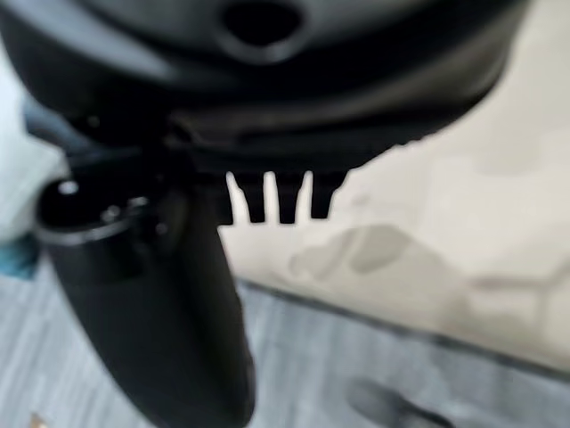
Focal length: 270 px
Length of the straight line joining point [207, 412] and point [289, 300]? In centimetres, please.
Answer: 64.5
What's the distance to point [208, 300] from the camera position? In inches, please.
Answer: 2.9
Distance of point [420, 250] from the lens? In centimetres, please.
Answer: 19.7
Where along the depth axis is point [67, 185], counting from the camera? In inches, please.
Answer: 2.4
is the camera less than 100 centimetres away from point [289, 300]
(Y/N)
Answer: Y
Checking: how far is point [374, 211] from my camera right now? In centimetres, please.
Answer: 21.4
